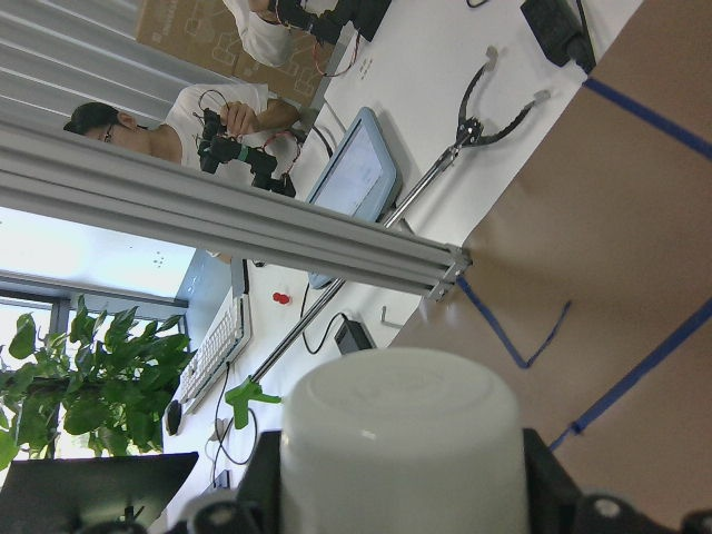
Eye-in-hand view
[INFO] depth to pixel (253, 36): 137 cm
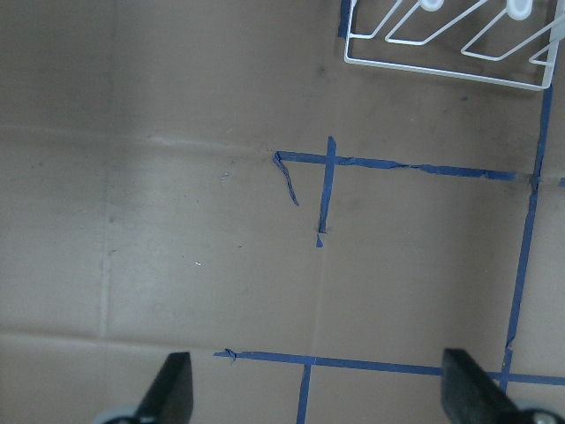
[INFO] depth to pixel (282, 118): 46 cm
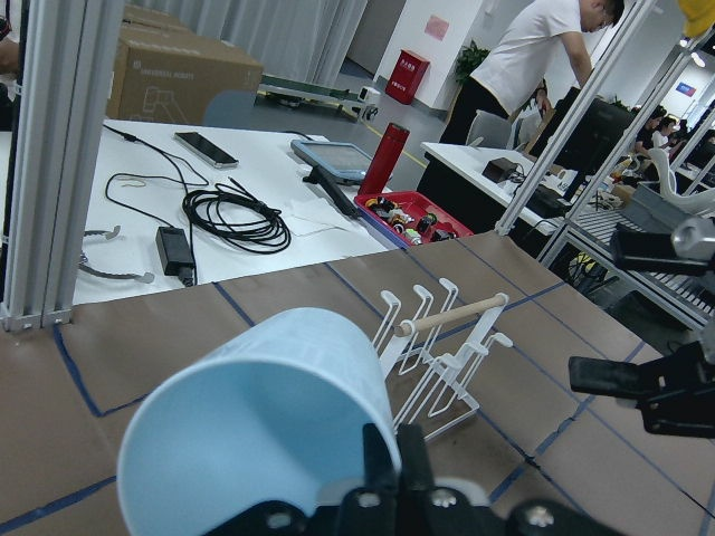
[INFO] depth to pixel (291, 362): 14 cm
